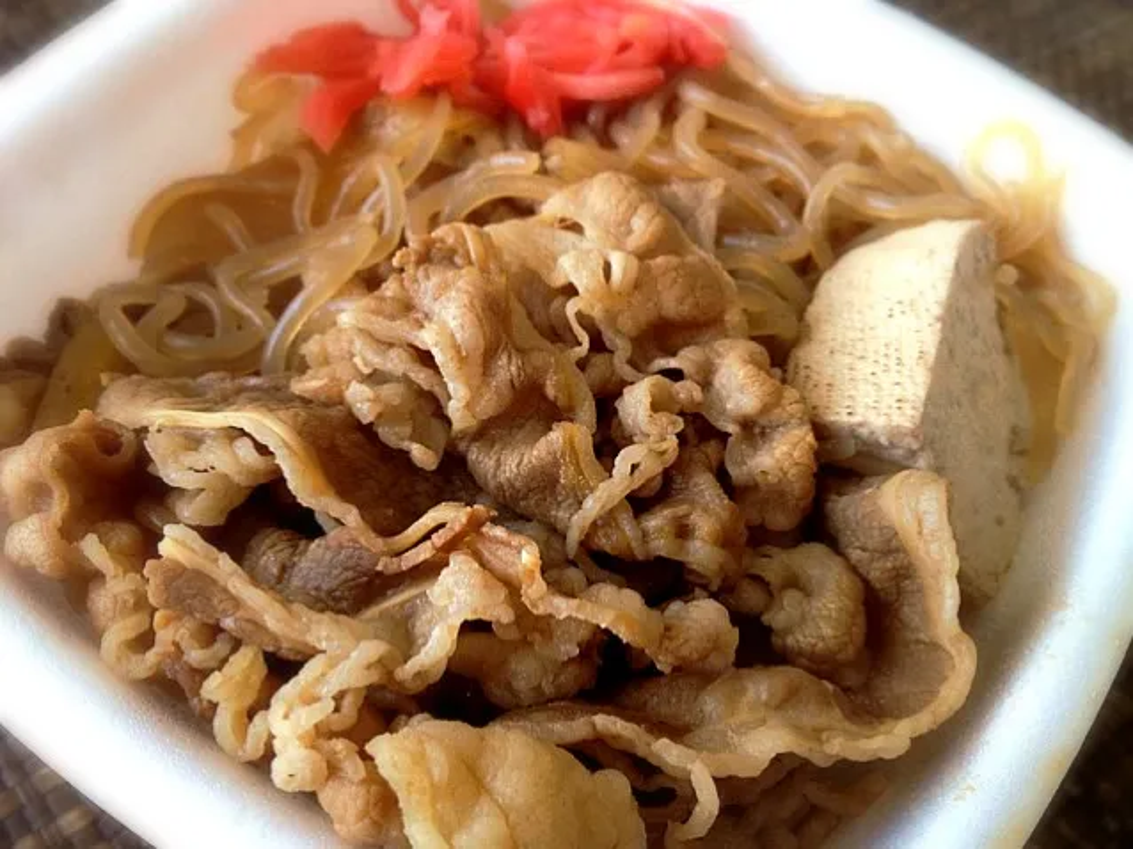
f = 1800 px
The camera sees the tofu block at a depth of 202 mm.
